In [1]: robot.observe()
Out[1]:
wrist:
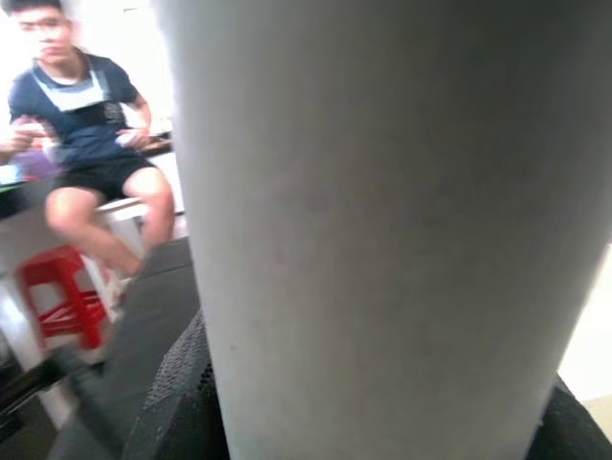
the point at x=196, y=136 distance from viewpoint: 0.047 m.
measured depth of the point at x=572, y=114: 0.039 m.
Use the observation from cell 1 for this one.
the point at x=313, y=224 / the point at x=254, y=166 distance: 0.009 m.
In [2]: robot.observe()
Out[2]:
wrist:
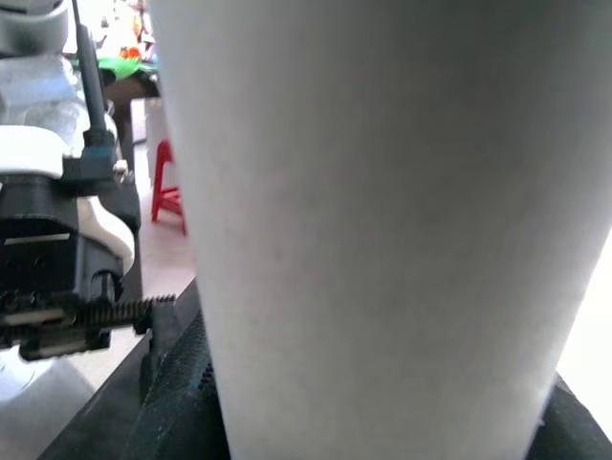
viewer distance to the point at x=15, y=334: 0.147 m.
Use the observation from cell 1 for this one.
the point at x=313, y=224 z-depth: 0.043 m.
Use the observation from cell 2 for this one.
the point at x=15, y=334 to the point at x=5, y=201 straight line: 0.060 m.
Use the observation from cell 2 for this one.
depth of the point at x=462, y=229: 0.043 m.
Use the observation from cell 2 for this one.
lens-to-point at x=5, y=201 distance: 0.118 m.
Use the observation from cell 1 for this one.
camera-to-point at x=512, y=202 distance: 0.042 m.
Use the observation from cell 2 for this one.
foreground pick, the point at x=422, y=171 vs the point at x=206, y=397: The point at x=422, y=171.
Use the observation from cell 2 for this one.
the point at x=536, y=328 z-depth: 0.050 m.
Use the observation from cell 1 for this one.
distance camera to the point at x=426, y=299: 0.045 m.
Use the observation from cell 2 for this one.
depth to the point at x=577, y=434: 0.061 m.
